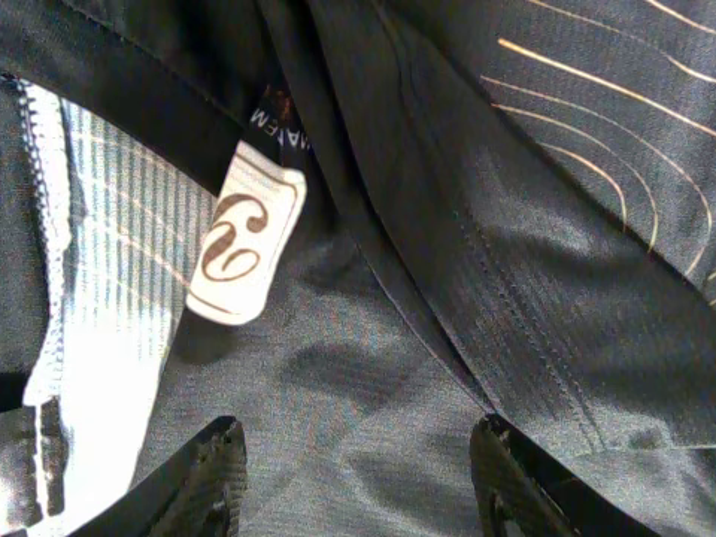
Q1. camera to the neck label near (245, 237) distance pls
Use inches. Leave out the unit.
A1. 4.2

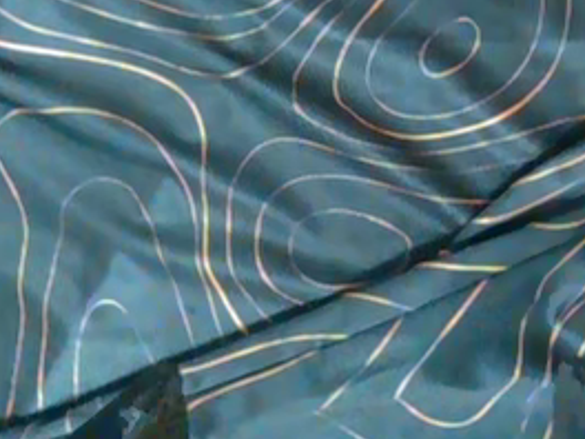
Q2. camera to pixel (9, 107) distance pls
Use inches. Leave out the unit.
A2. 11.3

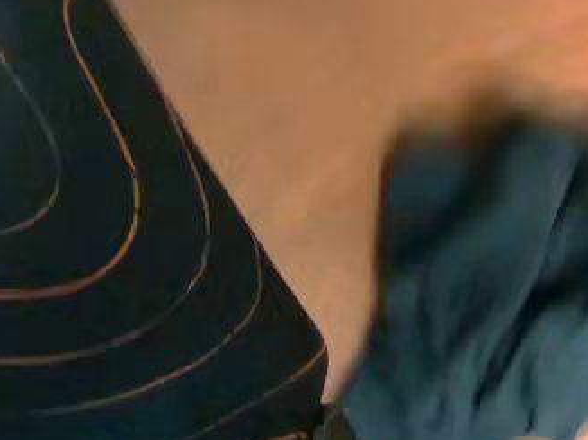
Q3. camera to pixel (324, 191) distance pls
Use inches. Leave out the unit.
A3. 12.7

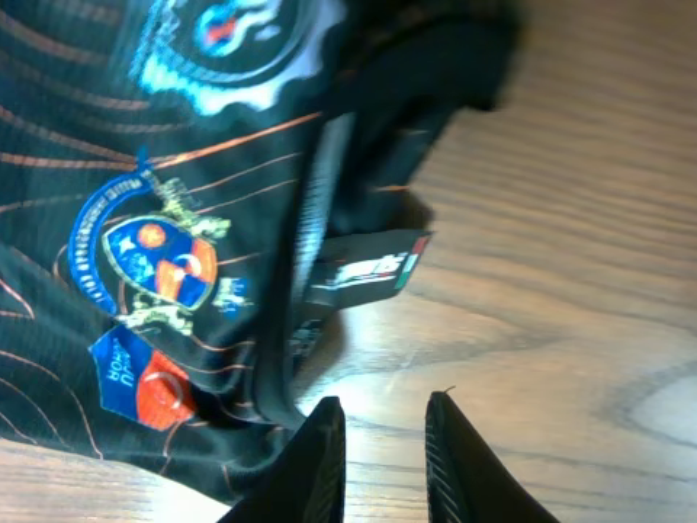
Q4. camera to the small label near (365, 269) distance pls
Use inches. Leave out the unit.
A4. 6.2

